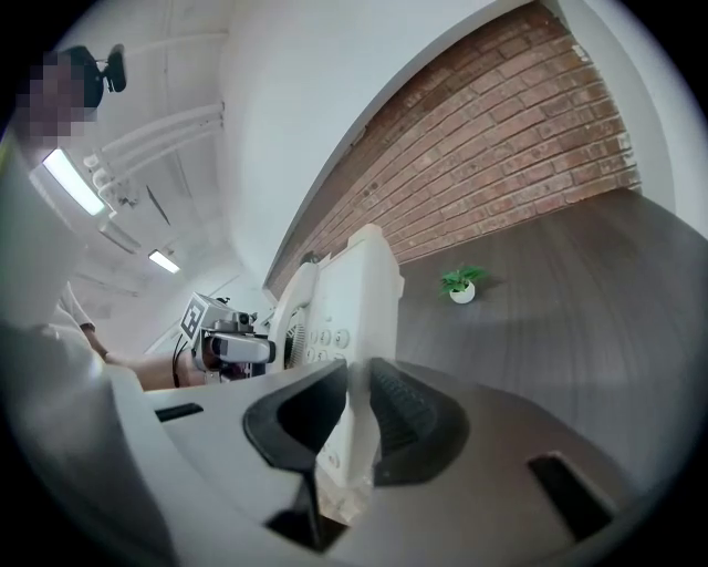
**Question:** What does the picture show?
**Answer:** A fisheye view from a gripper shows its black jaws at a white corded telephone, with a small potted plant on a dark surface, a brick wall panel, and a person holding another device at the left.

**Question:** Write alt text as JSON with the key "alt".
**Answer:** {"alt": "Fisheye view of black gripper jaws at a white telephone, with a small potted plant on a dark wood-grain surface and a brick wall behind"}

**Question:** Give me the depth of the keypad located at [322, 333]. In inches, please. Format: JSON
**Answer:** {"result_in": 5.6}

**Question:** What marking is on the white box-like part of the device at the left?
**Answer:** It has a black and white square marker pattern.

